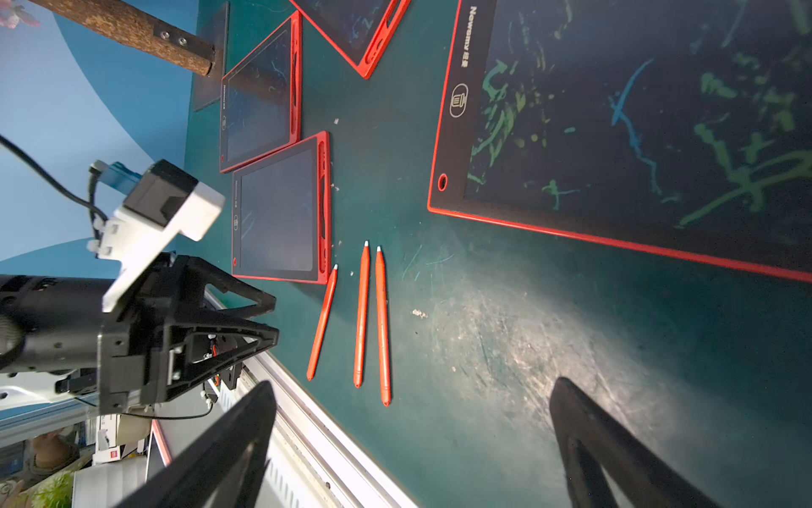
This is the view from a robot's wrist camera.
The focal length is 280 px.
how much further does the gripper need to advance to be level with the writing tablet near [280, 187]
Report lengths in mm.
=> 265
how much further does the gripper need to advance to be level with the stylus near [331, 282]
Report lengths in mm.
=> 165
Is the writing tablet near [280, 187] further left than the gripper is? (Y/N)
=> Y
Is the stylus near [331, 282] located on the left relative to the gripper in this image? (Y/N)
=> Y
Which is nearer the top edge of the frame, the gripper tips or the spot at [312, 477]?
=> the gripper tips
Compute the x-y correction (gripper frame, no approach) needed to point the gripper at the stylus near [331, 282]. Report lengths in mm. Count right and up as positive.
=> (-74, -71)
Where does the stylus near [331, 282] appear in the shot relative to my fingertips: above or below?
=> above
